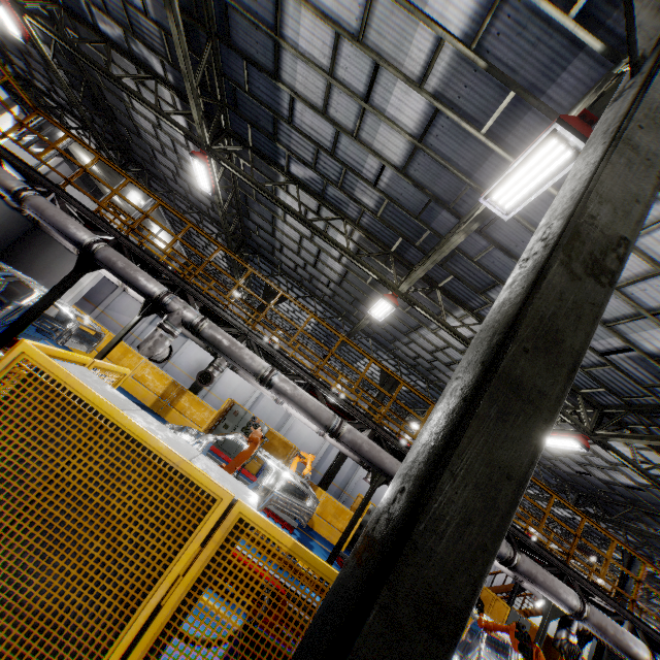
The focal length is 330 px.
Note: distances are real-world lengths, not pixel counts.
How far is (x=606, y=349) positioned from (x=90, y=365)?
11.1 metres

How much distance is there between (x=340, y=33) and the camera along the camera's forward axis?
20.4ft

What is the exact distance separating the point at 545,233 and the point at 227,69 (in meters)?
9.93

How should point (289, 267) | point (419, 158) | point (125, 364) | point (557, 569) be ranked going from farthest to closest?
point (289, 267)
point (125, 364)
point (557, 569)
point (419, 158)

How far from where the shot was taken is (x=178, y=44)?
7.38 meters

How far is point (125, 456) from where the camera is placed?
96.0 inches

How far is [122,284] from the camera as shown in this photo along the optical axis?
1204 centimetres

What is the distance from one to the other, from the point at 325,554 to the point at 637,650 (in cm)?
857

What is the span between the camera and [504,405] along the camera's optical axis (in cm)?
165

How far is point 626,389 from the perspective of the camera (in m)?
9.45

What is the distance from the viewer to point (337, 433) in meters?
7.56

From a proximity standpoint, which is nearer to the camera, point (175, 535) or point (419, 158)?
point (175, 535)

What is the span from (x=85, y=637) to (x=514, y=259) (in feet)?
30.4

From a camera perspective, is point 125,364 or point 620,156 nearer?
point 620,156

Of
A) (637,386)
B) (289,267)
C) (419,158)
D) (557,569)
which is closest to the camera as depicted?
(419,158)

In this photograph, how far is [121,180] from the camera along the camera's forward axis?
14.5m

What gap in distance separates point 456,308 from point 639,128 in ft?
30.2

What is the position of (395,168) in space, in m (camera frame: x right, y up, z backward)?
(1.58, 3.90, -7.98)

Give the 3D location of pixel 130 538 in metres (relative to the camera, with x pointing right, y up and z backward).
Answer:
(-1.48, -1.55, -2.45)

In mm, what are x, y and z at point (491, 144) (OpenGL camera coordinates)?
(3036, 3482, -6207)

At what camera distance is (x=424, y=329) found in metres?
13.8

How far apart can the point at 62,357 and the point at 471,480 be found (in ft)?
11.2

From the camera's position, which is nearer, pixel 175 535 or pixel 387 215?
pixel 175 535
